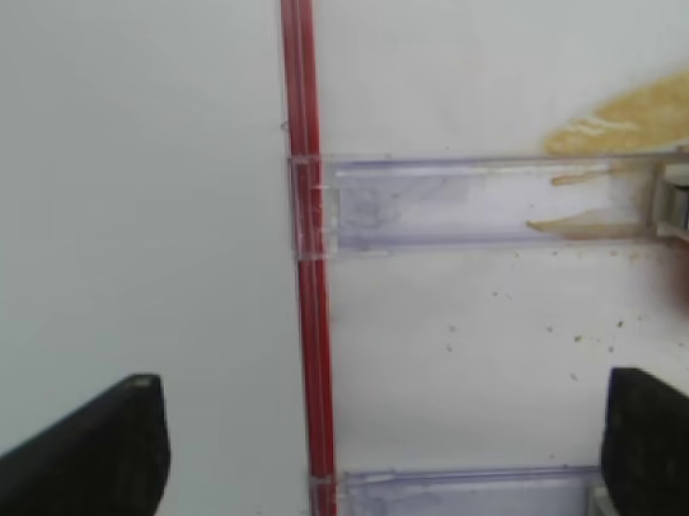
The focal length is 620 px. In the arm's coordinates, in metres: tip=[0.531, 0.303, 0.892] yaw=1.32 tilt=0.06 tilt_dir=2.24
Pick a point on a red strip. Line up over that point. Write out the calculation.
Red strip: at (320, 497)
Spot straight below the gripper: (369, 243)
Offset right in the picture ≈ -0.023 m
Offset up in the picture ≈ -0.116 m
Picture right, in the arm's axes = (cos(yaw), sin(yaw)) = (cos(1.32), sin(1.32)) = (0.248, 0.969)
Picture up, in the arm's axes = (-sin(yaw), cos(yaw)) = (-0.969, 0.248)
Move = offset right · picture right + offset up · picture up = -0.023 · (0.248, 0.969) + (-0.116) · (-0.969, 0.248) = (0.107, -0.051) m
New position = tip + move = (0.531, 0.303) + (0.107, -0.051) = (0.638, 0.252) m
Distance to move = √(0.107² + (-0.051)²) = 0.119 m
Lined up before the move (within 0.02 m)? 0.119 ≥ 0.02, so no
